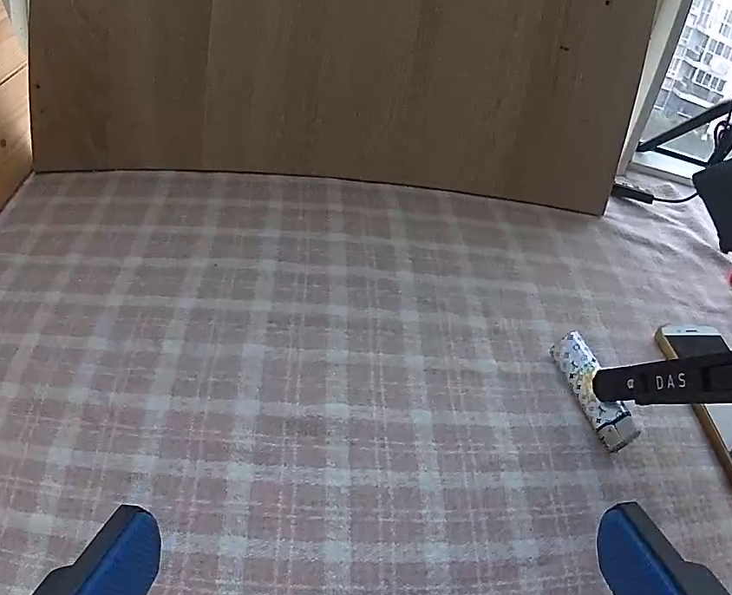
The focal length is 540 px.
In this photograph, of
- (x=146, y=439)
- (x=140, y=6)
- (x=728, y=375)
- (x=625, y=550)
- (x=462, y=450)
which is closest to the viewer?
(x=625, y=550)

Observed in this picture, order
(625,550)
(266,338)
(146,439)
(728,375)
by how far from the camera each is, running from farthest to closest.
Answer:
(266,338) > (146,439) > (728,375) > (625,550)

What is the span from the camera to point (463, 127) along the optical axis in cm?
44.4

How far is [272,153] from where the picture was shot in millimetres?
445

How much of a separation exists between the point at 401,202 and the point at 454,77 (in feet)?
0.39

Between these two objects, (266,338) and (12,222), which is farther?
(12,222)

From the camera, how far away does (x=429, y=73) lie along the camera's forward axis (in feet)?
1.37

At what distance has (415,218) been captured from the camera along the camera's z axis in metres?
0.43

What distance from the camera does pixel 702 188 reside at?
186 mm

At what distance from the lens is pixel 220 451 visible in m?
0.25

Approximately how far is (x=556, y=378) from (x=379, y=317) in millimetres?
120

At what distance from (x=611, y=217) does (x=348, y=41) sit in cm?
30.6

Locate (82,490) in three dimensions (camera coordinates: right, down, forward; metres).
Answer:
(-0.140, 0.091, 0.222)

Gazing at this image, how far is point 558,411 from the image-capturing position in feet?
0.98

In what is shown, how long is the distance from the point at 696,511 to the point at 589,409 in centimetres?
9.5

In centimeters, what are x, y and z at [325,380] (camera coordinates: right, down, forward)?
(-2.3, 4.6, 29.6)

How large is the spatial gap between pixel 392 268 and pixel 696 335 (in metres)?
0.25

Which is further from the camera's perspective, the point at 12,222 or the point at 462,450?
the point at 12,222

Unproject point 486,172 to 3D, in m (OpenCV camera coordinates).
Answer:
(0.109, -0.115, 0.465)

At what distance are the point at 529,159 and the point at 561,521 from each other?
12.92 inches

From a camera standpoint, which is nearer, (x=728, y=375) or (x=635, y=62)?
(x=728, y=375)

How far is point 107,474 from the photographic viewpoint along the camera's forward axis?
0.23 meters

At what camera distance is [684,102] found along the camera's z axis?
0.57 m
